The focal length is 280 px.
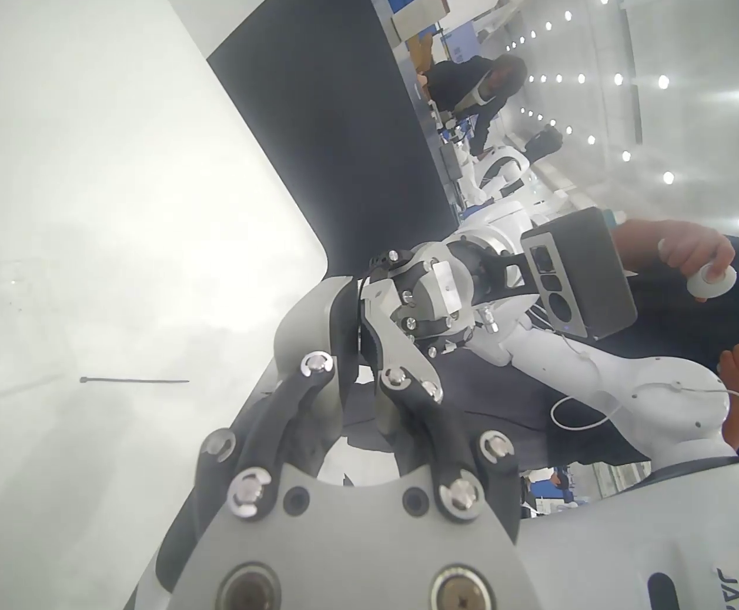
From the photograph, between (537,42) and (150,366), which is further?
(537,42)

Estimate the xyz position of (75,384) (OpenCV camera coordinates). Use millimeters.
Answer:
(-256, 69, 221)

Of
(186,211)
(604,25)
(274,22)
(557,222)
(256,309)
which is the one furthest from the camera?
(604,25)

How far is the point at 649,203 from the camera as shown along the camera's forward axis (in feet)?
15.240

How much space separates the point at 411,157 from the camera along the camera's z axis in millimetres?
701

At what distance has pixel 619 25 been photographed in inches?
169.03

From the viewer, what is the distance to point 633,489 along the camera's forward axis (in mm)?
298

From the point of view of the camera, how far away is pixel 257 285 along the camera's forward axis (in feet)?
1.412

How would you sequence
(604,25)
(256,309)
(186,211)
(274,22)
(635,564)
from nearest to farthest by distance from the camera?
(635,564) → (186,211) → (256,309) → (274,22) → (604,25)

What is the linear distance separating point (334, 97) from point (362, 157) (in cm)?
14.6

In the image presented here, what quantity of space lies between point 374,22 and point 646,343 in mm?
781

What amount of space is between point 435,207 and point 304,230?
15.04 inches

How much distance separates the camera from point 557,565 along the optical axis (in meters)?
0.289

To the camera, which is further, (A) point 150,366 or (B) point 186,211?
(B) point 186,211

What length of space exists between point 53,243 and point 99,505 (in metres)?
0.236

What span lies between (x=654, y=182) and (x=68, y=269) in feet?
23.857

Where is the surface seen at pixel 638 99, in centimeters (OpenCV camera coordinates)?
(485.5, -369.9, 467.2)

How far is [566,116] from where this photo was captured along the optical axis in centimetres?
566.4

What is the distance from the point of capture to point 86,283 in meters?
0.244

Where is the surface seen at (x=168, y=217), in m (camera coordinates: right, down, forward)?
(-0.248, -0.107, 0.330)

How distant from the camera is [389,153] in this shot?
2.316 ft

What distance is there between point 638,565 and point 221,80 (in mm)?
1121

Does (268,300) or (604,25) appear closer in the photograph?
(268,300)
